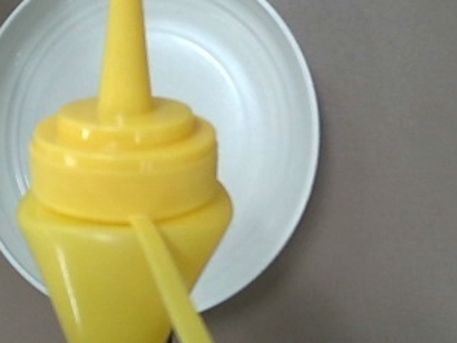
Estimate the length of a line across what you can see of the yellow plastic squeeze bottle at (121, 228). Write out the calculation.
Physical size: about 3.9 cm
Endpoints: (35, 254), (227, 197)
Size in the image = sqrt((227 - 35)^2 + (254 - 197)^2) = 200 px
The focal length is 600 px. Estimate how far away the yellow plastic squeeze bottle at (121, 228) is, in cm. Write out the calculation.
Distance = focal length * physical size / size in the image = 600 * 3.9 / 200 = 11.7 cm
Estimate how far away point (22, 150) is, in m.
0.352
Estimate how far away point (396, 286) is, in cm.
30.1
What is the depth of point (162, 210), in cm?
11.3
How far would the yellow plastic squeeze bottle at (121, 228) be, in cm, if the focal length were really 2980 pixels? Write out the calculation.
Distance = focal length * physical size / size in the image = 2980 * 3.9 / 200 = 58.1 cm
